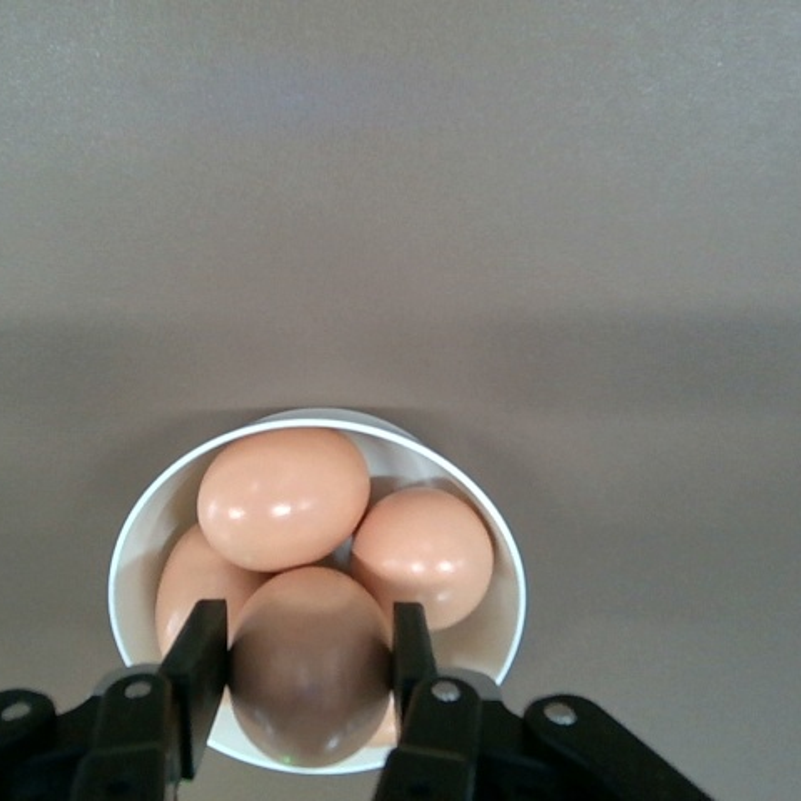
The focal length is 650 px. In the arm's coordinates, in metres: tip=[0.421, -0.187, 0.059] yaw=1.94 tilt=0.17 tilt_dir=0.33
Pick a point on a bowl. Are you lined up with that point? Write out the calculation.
Bowl: at (481, 643)
Spot straight below the gripper: (312, 638)
Gap right in the picture ≈ 0.049 m
Gap up in the picture ≈ -0.025 m
Picture right, in the arm's axes = (cos(yaw), sin(yaw)) = (cos(1.94), sin(1.94)) = (-0.361, 0.933)
Picture up, in the arm's axes = (-sin(yaw), cos(yaw)) = (-0.933, -0.361)
Move = gap right × picture right + gap up × picture up = 0.049 × (-0.361, 0.933) + (-0.025) × (-0.933, -0.361) = (0.006, 0.055) m
Goal = tip + move = (0.421, -0.187) + (0.006, 0.055) = (0.427, -0.132) m
Length of the move = √(0.006² + 0.055²) = 0.055 m
Lined up (within 0.02 m)? 0.055 ≥ 0.02, so no
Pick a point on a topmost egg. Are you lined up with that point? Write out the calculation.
Topmost egg: at (286, 493)
Spot straight below the gripper: (312, 638)
Gap right in the picture ≈ -0.008 m
Gap up in the picture ≈ 0.029 m
Picture right, in the arm's axes = (cos(yaw), sin(yaw)) = (cos(1.94), sin(1.94)) = (-0.361, 0.933)
Picture up, in the arm's axes = (-sin(yaw), cos(yaw)) = (-0.933, -0.361)
Move = gap right × picture right + gap up × picture up = -0.008 × (-0.361, 0.933) + 0.029 × (-0.933, -0.361) = (-0.024, -0.018) m
Goal = tip + move = (0.421, -0.187) + (-0.024, -0.018) = (0.397, -0.205) m
Length of the move = √((-0.024)² + (-0.018)²) = 0.030 m
Lined up (within 0.02 m)? 0.030 ≥ 0.02, so no
